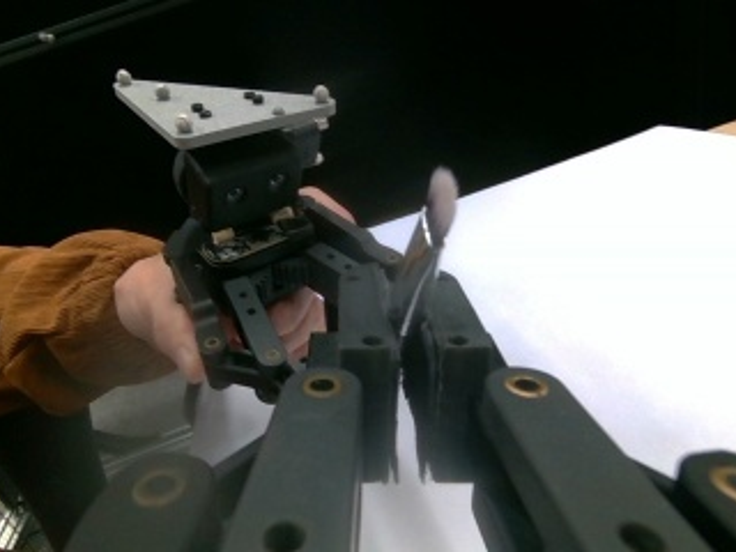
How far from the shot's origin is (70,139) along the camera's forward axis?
0.724 metres

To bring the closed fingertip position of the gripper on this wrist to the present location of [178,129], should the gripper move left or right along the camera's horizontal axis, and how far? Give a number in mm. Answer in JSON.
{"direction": "left", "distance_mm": 72}

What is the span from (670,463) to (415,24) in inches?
27.39

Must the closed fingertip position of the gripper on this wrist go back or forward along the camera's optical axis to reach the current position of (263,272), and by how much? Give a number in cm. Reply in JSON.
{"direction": "forward", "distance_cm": 9.9}

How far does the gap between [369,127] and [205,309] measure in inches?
25.39

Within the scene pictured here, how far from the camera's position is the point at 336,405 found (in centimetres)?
6.5

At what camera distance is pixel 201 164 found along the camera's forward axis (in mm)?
192

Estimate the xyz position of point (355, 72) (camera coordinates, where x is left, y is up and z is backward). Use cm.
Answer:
(1.9, 30.5, -74.6)

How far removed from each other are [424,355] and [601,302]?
10.40 inches

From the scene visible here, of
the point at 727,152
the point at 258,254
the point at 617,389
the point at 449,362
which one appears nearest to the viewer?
the point at 449,362

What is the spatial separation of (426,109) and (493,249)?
449 millimetres

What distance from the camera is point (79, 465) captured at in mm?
411

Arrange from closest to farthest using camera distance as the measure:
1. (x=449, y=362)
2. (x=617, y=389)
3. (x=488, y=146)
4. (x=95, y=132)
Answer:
1. (x=449, y=362)
2. (x=617, y=389)
3. (x=95, y=132)
4. (x=488, y=146)

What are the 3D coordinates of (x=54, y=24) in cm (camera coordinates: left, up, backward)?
(43.8, 35.1, -67.3)

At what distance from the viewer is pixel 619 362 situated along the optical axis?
0.873ft

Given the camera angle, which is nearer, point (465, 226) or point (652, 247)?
point (652, 247)

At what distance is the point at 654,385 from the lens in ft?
0.811

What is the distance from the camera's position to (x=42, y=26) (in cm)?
67.1

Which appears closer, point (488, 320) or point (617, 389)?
point (617, 389)

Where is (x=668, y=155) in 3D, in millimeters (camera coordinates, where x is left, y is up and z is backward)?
(-276, 112, -468)

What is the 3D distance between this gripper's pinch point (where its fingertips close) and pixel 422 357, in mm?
29

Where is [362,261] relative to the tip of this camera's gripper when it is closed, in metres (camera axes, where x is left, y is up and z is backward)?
(0.007, 0.013, -0.103)

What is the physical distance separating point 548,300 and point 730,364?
0.347ft

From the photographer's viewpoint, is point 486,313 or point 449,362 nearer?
point 449,362

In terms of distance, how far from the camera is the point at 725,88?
90.0 centimetres

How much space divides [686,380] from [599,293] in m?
0.088

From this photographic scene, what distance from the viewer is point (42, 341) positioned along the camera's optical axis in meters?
0.278
